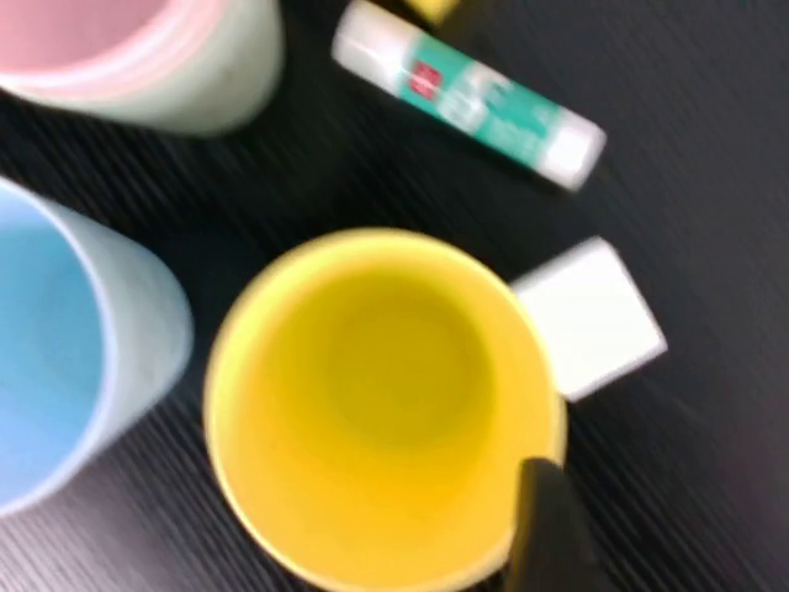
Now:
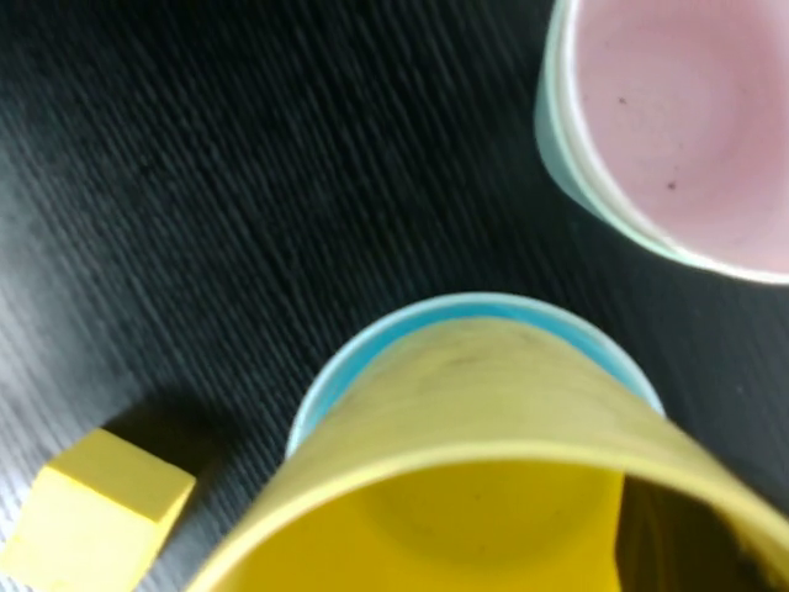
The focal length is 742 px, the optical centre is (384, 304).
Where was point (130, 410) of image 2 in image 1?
out of view
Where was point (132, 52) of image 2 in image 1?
out of view
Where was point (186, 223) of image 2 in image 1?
out of view
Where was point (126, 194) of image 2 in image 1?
out of view
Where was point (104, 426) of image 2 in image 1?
out of view
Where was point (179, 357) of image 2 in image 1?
out of view
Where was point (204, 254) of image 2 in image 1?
out of view
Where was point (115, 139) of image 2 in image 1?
out of view
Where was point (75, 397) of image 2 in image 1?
out of view
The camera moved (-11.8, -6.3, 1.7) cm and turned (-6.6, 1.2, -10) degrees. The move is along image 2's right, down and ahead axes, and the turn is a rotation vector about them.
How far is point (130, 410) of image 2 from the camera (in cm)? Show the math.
Match in image 1: out of view, so can't triangulate
Depth ≈ 23.3 cm
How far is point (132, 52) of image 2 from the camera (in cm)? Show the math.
Match in image 1: out of view, so can't triangulate
Depth ≈ 21.7 cm
